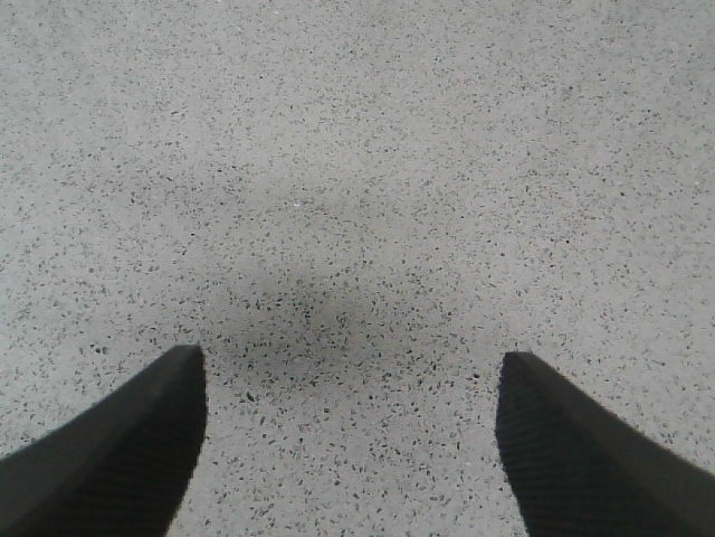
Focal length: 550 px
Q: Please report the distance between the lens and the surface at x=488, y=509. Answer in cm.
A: 26.5
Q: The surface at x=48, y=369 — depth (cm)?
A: 29.2
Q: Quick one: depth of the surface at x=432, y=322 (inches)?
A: 12.1
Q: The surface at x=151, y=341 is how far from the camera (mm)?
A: 299
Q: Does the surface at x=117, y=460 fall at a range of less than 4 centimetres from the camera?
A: no
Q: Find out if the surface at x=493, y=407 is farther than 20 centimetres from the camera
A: yes
